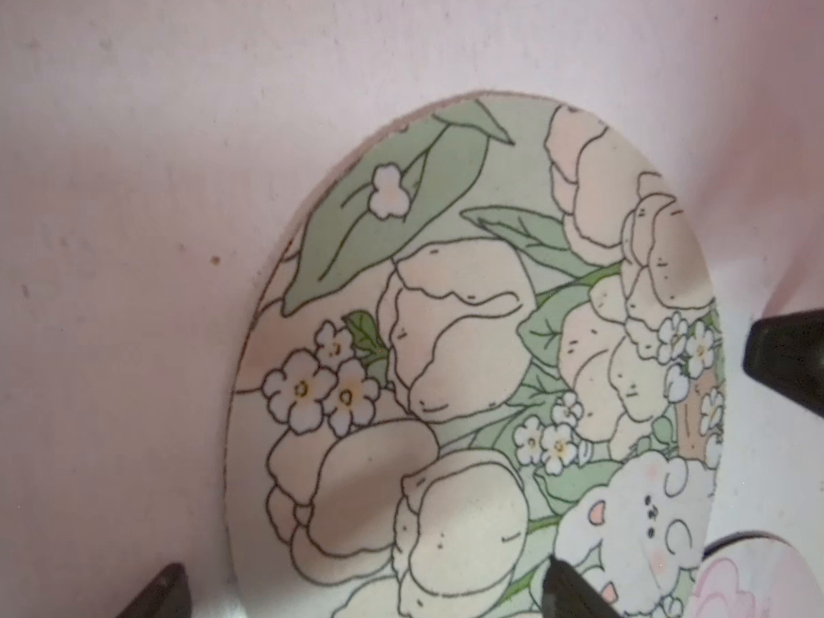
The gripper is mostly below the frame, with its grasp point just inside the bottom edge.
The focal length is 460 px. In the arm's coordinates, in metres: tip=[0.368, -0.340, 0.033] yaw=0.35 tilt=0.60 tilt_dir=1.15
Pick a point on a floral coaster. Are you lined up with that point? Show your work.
Floral coaster: at (475, 414)
Spot straight below the gripper: (331, 555)
Error right in the image ≈ 0.041 m
Error up in the image ≈ 0.028 m
Image right, in the arm's axes = (cos(yaw), sin(yaw)) = (cos(0.35), sin(0.35)) = (0.939, 0.343)
Image up, in the arm's axes = (-sin(yaw), cos(yaw)) = (-0.343, 0.939)
Move = error right × image right + error up × image up = 0.041 × (0.939, 0.343) + 0.028 × (-0.343, 0.939) = (0.029, 0.040) m
Target = tip + move = (0.368, -0.340) + (0.029, 0.040) = (0.397, -0.300) m
Distance to move = √(0.029² + 0.040²) = 0.049 m
Lined up (within 0.02 m)? 0.049 ≥ 0.02, so no
